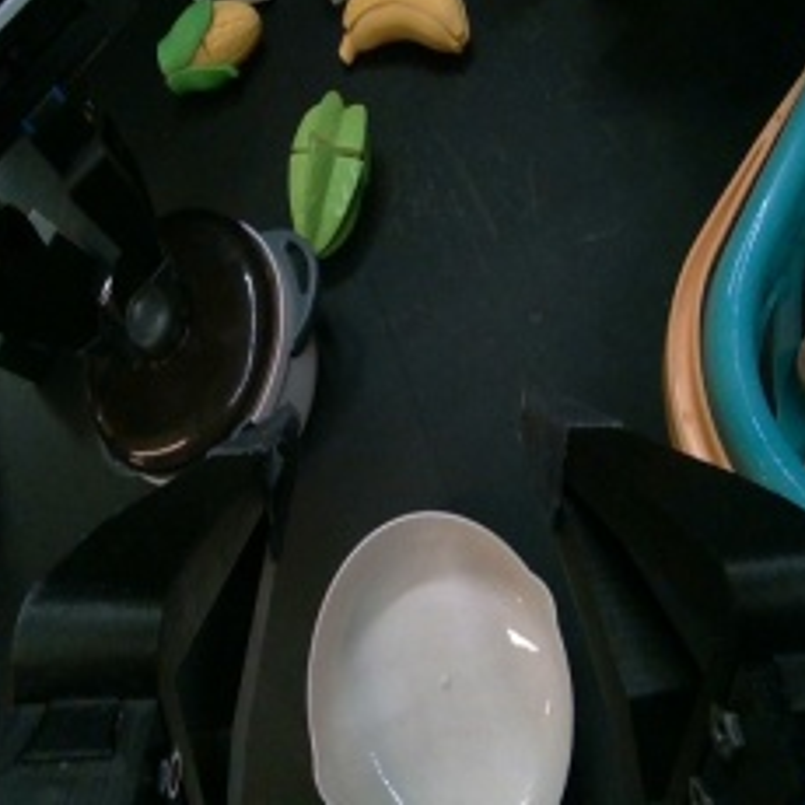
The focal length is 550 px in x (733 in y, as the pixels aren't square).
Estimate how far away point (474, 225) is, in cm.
29.4
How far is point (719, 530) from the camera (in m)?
0.078
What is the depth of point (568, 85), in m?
0.294
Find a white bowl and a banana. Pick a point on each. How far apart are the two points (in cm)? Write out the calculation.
White bowl: at (442, 652), depth ≈ 24.3 cm
Banana: at (407, 8), depth ≈ 32.3 cm
Offset in the image plane ≈ 25.2 cm
Depth offset = 32.3 − 24.3 = 8.0 cm
Distance = √(offset in the image plane² + depth offset²) = √(25.2² + 8.0²) = 26.4 cm
